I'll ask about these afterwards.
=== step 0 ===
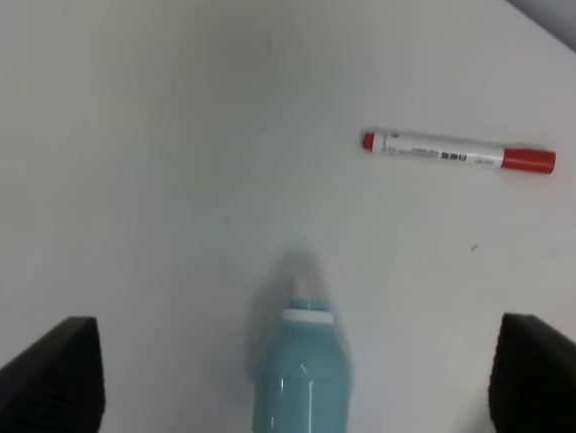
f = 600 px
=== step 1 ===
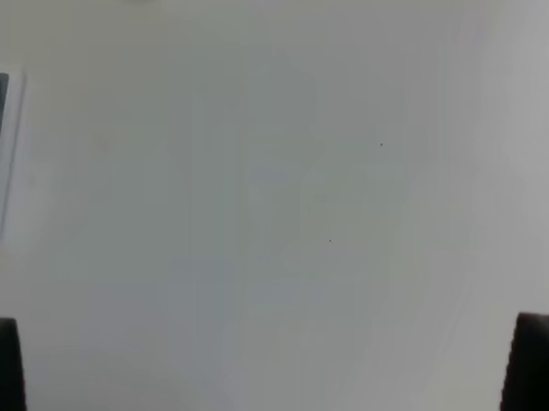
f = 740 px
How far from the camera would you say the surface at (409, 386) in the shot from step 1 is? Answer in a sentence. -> Relative to the camera, the surface at (409, 386) in the shot from step 1 sits at a depth of 36.8cm.
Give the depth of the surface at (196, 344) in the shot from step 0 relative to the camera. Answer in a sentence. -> The camera sees the surface at (196, 344) in the shot from step 0 at a depth of 46.5cm.
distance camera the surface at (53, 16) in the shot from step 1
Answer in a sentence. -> The distance between the lens and the surface at (53, 16) in the shot from step 1 is 51.5cm.
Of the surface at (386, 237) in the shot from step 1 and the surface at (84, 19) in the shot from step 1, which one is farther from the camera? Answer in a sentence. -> Of the surface at (84, 19) in the shot from step 1 and the surface at (386, 237) in the shot from step 1, the more remote from the camera is the surface at (84, 19) in the shot from step 1.
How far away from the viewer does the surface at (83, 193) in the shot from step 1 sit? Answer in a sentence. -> The depth of the surface at (83, 193) in the shot from step 1 is 44.0cm.
